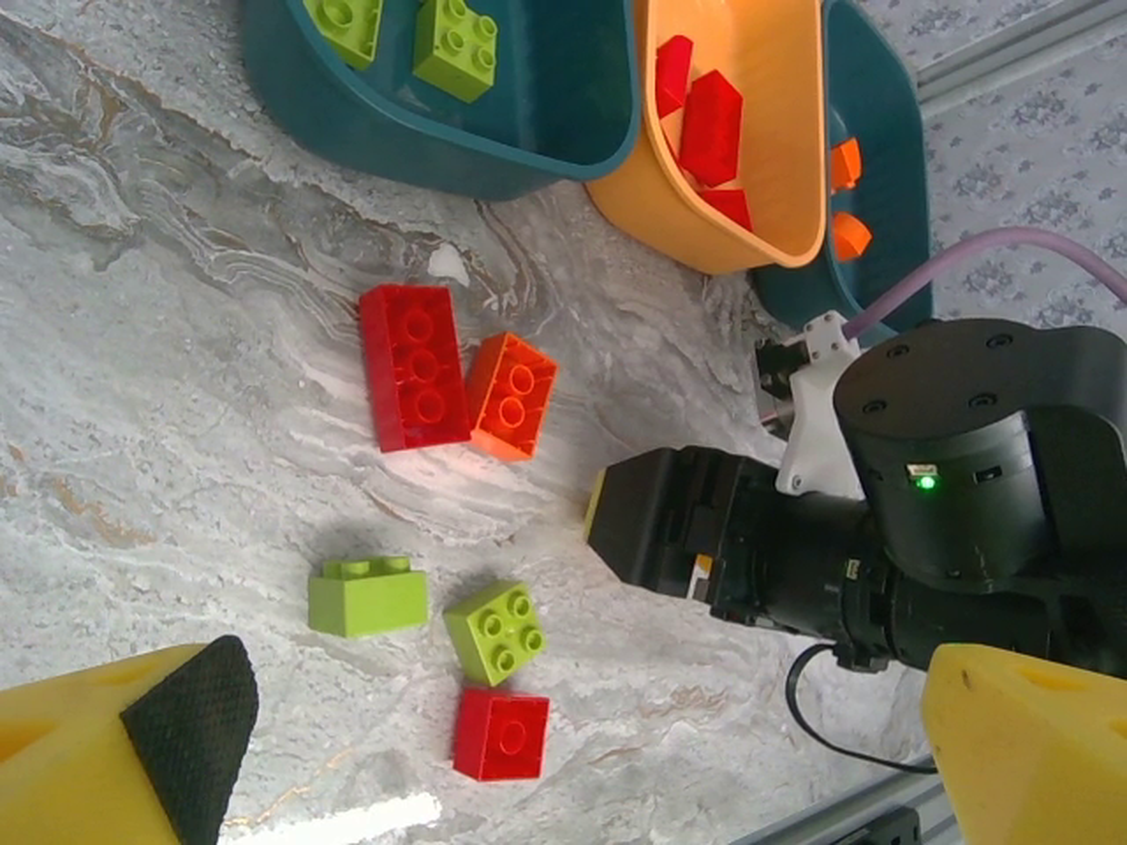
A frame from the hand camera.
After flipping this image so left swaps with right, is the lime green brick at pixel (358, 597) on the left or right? Right.
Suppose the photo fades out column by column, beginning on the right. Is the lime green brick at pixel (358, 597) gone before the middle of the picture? No.
